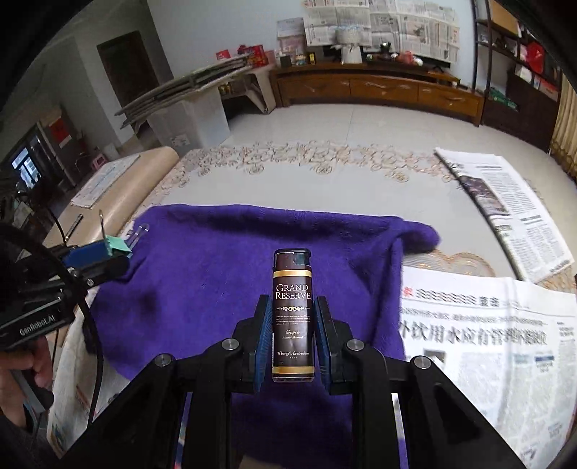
Has the surface at [459, 135] got more than 200 centimetres of space between it and the camera?
(A) No (B) Yes
-> (A)
Which lies at a shorter distance from the camera: the surface at [410, 223] or the surface at [266, 334]?
(A) the surface at [410, 223] (B) the surface at [266, 334]
-> (B)
I'm wondering how far the surface at [331, 334] is from the surface at [251, 99].
(A) 103.5 centimetres (B) 205.4 centimetres
-> (B)
Camera distance of the surface at [123, 205]?
(A) 18.3 centimetres (B) 34.1 centimetres
-> (B)
distance camera the surface at [333, 177]
(A) 44.5 centimetres (B) 29.9 centimetres
-> (B)
what depth is the surface at [251, 99] at
(A) 161.5 centimetres (B) 270.2 centimetres
-> (A)
